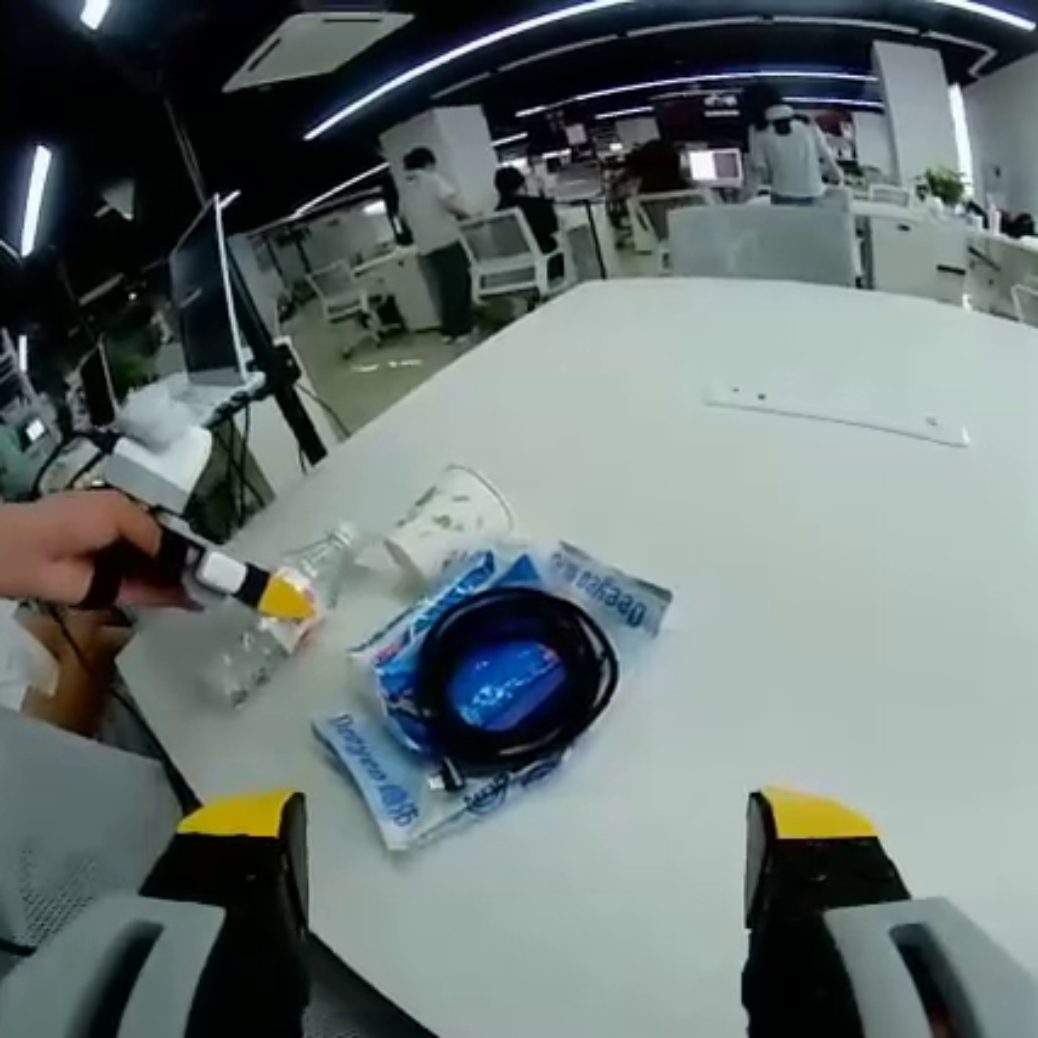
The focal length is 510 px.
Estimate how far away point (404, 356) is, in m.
3.667
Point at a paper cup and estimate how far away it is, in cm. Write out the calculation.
Location: (465, 516)
Opposite edges: (406, 574), (492, 488)
Size in the image = √((492 - 406)² + (574 - 488)²) = 122 px
Actual size ≈ 8.9 cm
Distance = focal length · actual size / size in the image = 510 · 8.9 / 122 = 37.2 cm
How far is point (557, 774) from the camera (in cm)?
25.7
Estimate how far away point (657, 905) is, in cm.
19.1
